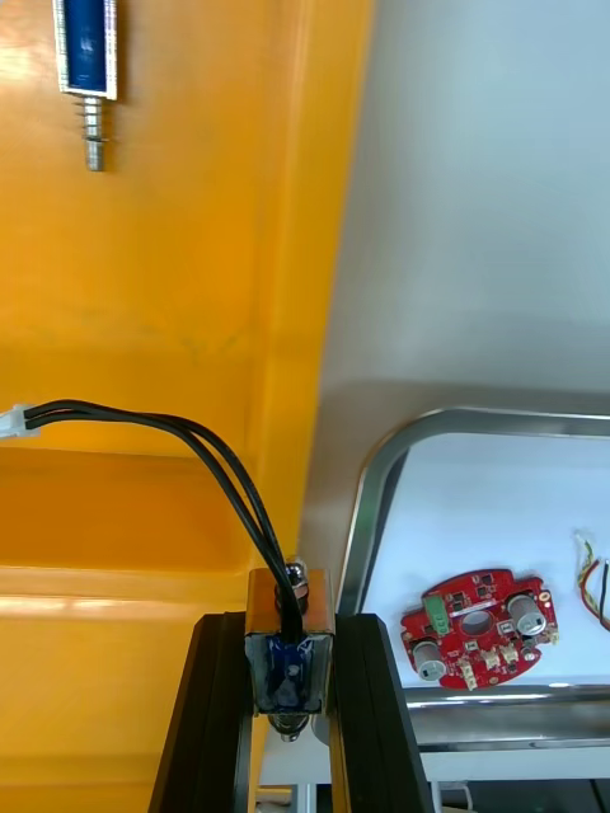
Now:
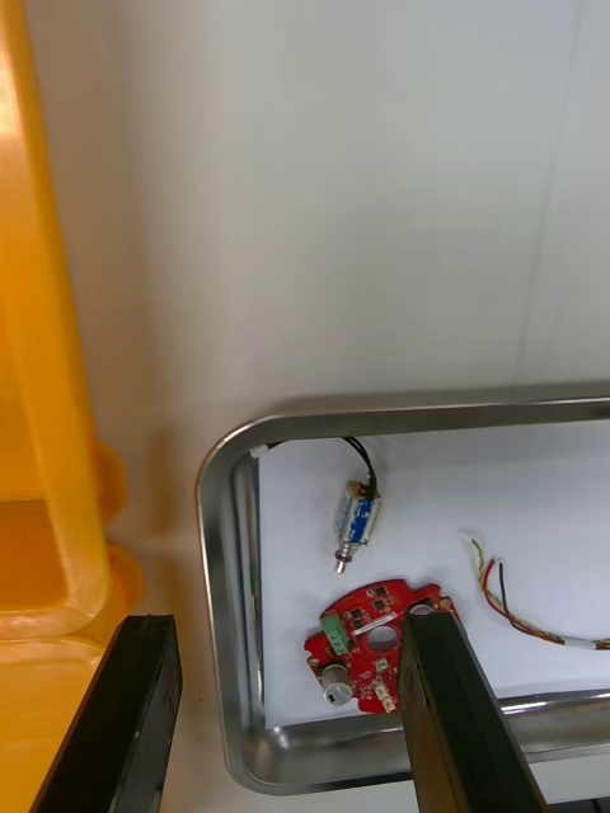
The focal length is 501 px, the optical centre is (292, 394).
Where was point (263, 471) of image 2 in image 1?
[405, 456]
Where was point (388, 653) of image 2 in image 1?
[479, 636]
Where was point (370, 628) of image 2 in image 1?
[468, 611]
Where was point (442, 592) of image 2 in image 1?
[544, 585]
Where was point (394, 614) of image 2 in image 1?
[494, 601]
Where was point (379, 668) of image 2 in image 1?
[468, 649]
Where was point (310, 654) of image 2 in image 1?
[405, 629]
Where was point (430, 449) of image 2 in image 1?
[569, 451]
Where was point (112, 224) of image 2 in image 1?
hidden
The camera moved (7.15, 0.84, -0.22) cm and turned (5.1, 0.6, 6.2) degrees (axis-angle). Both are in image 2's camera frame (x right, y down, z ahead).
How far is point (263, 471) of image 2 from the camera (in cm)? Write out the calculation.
In image 1: (405, 456)
Lens distortion: small
Without the rotation = (405, 456) rotated by (-5.1, -0.6, -6.2) degrees = (410, 489)
Parallax in x = 410 − 263 = 147 px
Pixels from centre = 410 − 292 = 118 px
Depth = (focal length × move right − pixels from centre × move ahead) / parallax = (501 × 7.15 − 118 × (-0.22)) / 147 = (3582.15 − (-25.96)) / 147 = 3608.11 / 147 = 24.5 cm
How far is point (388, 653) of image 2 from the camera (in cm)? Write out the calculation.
In image 1: (479, 636)
Lens distortion: small
Without the rotation = (479, 636) rotated by (-5.1, -0.6, -6.2) degrees = (510, 670)
Parallax in x = 510 − 388 = 122 px
Pixels from centre = 510 − 292 = 218 px
Depth = (focal length × move right − pixels from centre × move ahead) / parallax = (501 × 7.15 − 218 × (-0.22)) / 122 = (3582.15 − (-47.96)) / 122 = 3630.11 / 122 = 29.8 cm
